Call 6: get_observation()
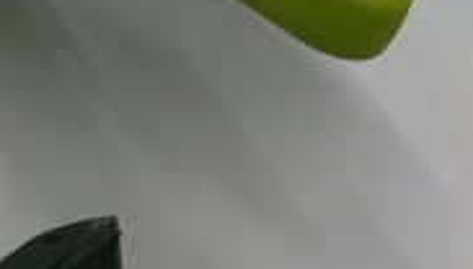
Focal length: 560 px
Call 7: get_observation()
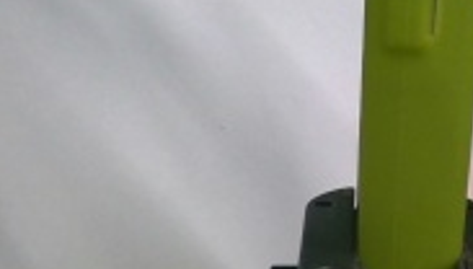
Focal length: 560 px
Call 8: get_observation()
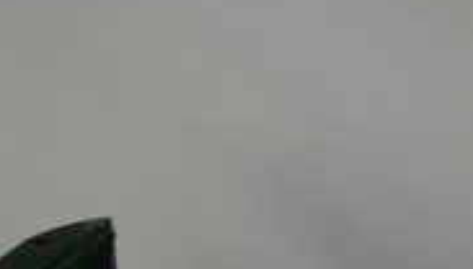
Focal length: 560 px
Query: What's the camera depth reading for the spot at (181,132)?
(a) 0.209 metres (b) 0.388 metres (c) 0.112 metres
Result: a
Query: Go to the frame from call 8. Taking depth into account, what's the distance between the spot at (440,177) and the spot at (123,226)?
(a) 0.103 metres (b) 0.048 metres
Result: a
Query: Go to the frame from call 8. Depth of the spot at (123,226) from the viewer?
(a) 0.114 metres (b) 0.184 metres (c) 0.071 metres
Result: b
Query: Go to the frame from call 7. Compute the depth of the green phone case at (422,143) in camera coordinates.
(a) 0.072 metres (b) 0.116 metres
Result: a
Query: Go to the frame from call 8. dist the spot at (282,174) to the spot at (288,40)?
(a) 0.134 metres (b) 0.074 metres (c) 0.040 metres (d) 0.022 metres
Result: b
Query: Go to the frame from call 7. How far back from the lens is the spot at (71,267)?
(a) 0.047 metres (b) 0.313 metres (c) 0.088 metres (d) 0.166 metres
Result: d
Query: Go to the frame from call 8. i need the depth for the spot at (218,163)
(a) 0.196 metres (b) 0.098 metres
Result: a
